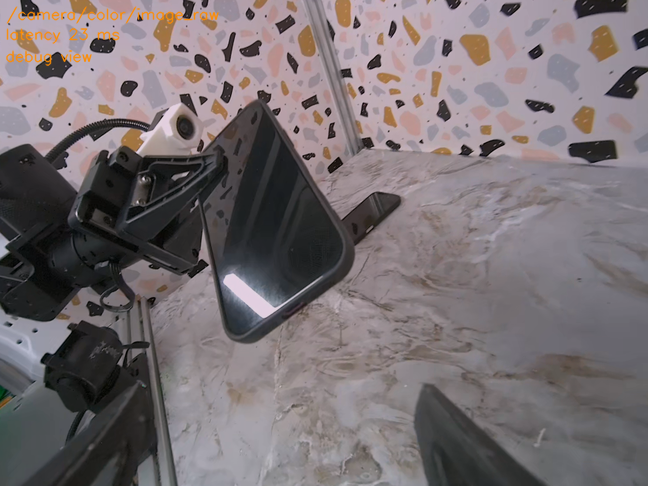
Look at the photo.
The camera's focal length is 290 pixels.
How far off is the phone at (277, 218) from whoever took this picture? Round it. 6 inches.
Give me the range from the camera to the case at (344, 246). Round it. 5 inches.
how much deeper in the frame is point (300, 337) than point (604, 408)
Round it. 6 inches.
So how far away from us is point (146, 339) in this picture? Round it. 22 inches.
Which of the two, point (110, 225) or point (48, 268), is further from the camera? Point (48, 268).
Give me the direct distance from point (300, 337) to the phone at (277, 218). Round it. 13 inches.
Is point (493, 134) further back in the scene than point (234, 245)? Yes.
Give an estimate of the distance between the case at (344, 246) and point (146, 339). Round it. 23 inches.
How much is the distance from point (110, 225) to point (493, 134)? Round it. 26 inches.
